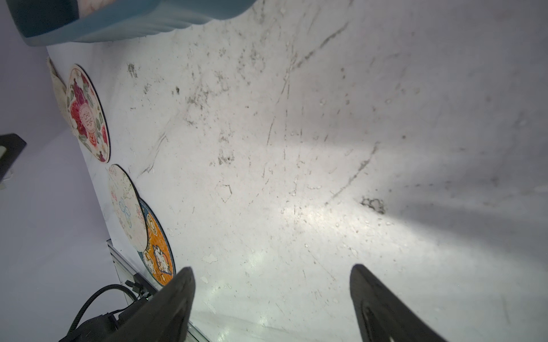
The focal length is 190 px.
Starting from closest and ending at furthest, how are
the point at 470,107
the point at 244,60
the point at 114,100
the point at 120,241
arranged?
the point at 470,107
the point at 244,60
the point at 114,100
the point at 120,241

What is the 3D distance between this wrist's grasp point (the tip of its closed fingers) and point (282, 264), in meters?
0.087

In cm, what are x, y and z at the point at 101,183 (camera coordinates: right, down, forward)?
(-41.6, 3.6, 47.1)

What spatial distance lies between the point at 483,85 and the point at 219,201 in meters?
0.203

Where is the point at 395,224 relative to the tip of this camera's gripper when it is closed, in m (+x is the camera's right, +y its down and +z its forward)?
(0.073, -0.020, 0.018)

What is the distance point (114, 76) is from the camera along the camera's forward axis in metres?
0.277

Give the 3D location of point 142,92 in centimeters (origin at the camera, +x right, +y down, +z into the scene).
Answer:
(-16.1, -8.9, 24.2)

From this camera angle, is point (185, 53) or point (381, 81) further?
point (185, 53)

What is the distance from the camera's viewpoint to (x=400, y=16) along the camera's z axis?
90 millimetres

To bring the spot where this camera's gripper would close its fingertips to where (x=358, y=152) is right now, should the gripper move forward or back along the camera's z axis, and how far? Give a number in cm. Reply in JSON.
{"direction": "forward", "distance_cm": 2.0}

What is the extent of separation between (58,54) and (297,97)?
570 millimetres

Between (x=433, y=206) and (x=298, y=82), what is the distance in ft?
0.330

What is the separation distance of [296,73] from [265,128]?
43 mm

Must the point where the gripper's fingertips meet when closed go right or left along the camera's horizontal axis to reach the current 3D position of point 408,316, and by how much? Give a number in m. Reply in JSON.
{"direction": "right", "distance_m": 0.045}

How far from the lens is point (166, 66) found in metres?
0.201

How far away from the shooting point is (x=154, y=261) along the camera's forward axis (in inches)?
14.80

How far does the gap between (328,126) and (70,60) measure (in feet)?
1.704

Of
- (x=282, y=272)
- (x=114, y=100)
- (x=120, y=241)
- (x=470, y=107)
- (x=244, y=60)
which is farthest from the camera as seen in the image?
(x=120, y=241)

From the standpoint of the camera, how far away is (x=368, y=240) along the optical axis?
0.125 metres

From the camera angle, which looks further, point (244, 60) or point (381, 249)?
point (244, 60)

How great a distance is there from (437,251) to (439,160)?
0.047 metres

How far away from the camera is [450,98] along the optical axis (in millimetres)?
87

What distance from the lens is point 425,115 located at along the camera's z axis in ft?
0.305

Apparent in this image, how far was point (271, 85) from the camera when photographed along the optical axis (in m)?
0.137

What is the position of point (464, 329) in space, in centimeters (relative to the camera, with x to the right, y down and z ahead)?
(10.7, 8.4, 10.6)

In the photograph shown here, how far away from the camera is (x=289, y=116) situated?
134 millimetres

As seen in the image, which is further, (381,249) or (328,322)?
(328,322)
